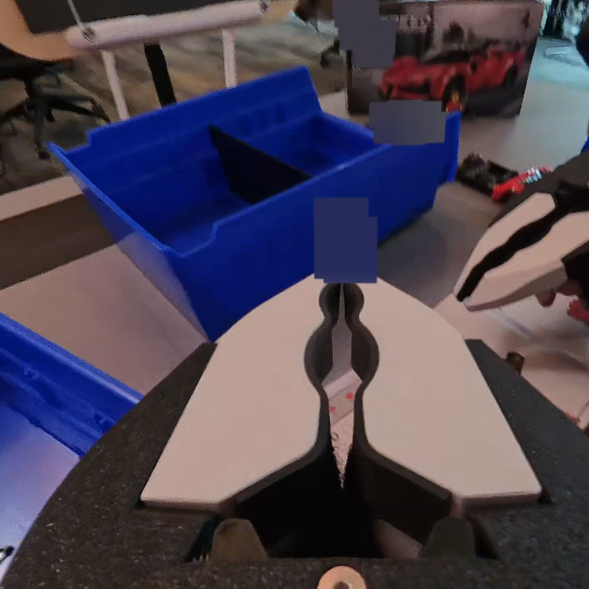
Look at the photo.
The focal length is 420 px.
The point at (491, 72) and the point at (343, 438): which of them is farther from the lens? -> the point at (491, 72)
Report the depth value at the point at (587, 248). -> 202 mm
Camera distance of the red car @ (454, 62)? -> 582 mm
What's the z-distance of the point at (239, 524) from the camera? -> 61 mm
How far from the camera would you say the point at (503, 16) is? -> 537 mm
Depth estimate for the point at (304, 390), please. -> 83 mm
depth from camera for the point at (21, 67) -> 2269 mm
